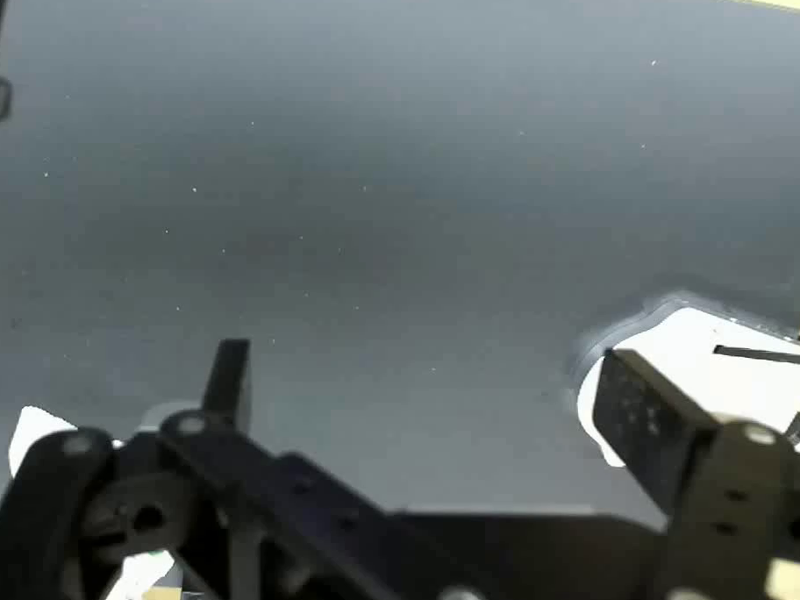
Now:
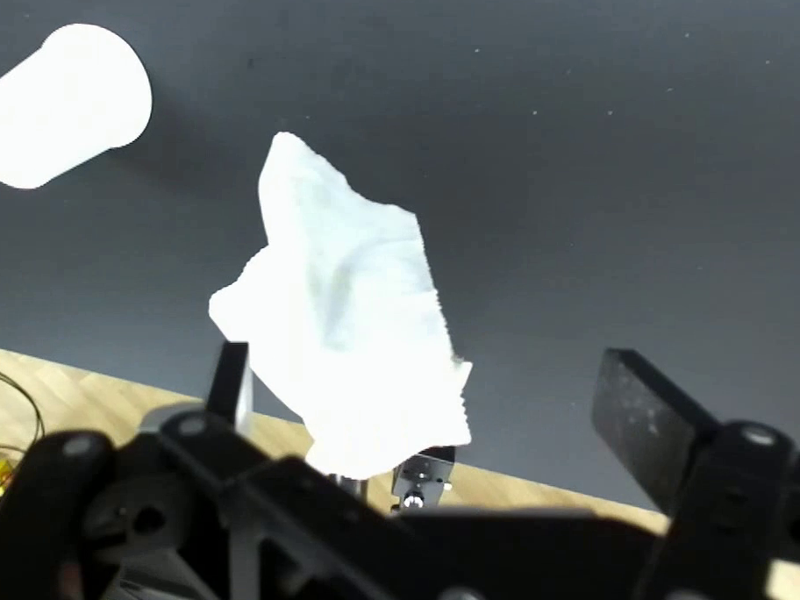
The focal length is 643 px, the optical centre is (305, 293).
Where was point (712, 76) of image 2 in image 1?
[327, 314]
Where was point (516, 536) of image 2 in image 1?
on the gripper
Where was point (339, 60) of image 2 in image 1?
[81, 318]
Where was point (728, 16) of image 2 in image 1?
[325, 282]
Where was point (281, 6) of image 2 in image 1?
[31, 287]
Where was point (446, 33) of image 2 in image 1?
[154, 298]
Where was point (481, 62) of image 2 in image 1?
[181, 314]
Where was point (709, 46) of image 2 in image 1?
[319, 298]
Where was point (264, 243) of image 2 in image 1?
hidden
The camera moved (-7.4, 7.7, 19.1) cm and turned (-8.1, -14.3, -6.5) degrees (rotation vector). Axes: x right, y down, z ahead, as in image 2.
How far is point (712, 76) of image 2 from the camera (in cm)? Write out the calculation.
Same point in image 1: (327, 314)
Lens distortion: small
Corrected for the turn = (327, 314) rotated by (8.1, 14.3, 6.5) degrees = (496, 233)
Shift in x = 496 - 712 = -216 px
Pixels from centre = 496 - 305 = 191 px
Depth = (focal length * move right - pixels from centre * move ahead) / shift = (643 * (-7.4) - 191 * 19.1) / (-216) = (-4758.2 - 3648.1) / (-216) = -8406.3 / (-216) = 38.9 cm
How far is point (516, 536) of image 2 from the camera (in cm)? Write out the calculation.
Same point in image 1: it moves with the camera, so can't triangulate
Depth by eye ~ 9.1 cm
